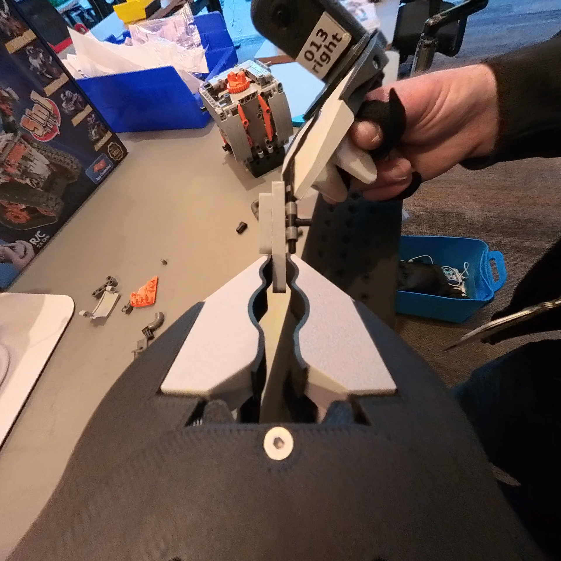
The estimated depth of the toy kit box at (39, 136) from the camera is 13.5 inches.
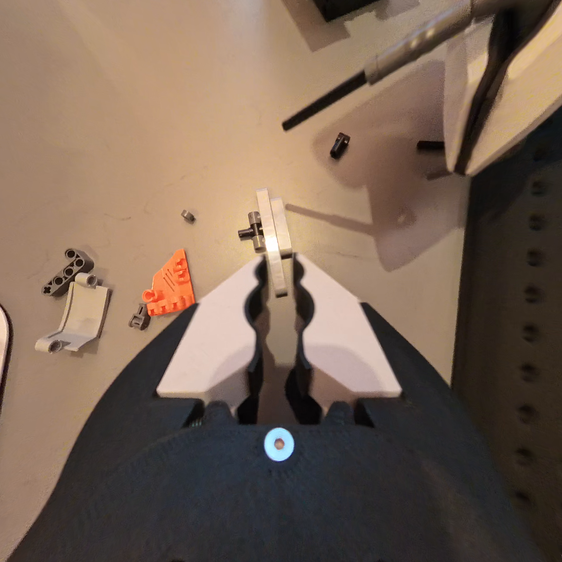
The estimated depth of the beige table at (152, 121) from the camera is 6.6 inches.
